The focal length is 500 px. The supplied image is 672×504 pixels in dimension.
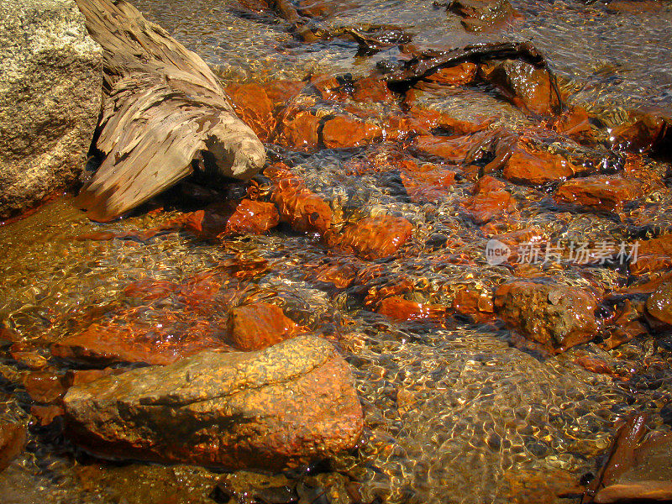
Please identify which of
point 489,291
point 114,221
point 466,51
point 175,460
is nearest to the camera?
point 175,460

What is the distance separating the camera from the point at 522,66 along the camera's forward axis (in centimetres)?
530

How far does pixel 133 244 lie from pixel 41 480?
1.73 metres

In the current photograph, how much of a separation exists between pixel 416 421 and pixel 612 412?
954 millimetres

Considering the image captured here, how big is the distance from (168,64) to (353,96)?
1.86m

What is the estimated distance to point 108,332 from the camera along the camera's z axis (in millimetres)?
2793

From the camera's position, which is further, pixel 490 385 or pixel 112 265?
pixel 112 265

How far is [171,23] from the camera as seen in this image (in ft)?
21.7

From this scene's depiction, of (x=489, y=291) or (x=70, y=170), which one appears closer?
(x=489, y=291)

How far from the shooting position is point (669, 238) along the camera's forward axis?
3.44 m

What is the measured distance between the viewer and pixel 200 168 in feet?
11.8

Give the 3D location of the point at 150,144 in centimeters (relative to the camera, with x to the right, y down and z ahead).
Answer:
(-138, -80, 373)

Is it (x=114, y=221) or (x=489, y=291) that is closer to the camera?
(x=489, y=291)

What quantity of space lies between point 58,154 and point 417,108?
3333 millimetres

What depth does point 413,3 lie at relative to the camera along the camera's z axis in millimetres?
7461

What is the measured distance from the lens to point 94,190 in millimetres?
3807

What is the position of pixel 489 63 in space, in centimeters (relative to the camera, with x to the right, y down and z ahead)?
(172, -212, 562)

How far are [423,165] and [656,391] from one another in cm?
256

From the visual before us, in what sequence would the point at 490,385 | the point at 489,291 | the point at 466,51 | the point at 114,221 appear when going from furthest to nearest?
the point at 466,51, the point at 114,221, the point at 489,291, the point at 490,385

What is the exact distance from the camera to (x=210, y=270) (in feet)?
11.0

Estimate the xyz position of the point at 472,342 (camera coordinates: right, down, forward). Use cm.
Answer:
(78, 52, 286)

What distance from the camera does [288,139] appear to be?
15.5ft

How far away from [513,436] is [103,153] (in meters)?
3.55
